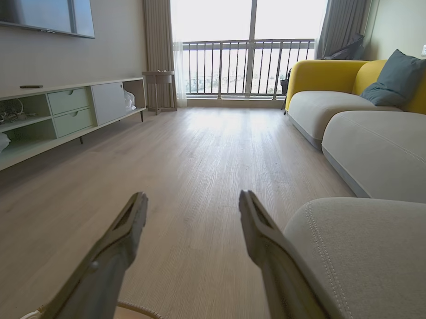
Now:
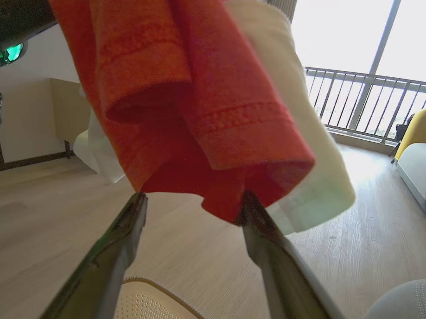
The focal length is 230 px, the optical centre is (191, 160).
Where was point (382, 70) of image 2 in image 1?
[258, 34]
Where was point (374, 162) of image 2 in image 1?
[271, 117]
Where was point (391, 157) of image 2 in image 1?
[283, 110]
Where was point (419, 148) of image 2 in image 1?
[300, 96]
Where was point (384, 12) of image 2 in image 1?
out of view
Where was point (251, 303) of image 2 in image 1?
[190, 274]
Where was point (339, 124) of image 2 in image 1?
[236, 90]
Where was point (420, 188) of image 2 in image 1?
[307, 129]
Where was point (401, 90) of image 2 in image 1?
[277, 50]
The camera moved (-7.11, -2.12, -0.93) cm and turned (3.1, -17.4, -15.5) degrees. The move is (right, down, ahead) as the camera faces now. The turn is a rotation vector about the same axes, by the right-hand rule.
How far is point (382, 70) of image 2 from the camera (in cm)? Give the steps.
In image 1: (258, 34)
Lens distortion: too large to triangulate
Depth ≈ 264.6 cm
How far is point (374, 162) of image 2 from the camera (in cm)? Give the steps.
In image 1: (271, 117)
Lens distortion: small
With the camera's turn undone = (271, 117) rotated by (-3.1, 17.4, 15.5) degrees = (369, 160)
Disparity in x = 369 - 374 = -5 px, too small to triangulate
Depth ≈ 224.4 cm
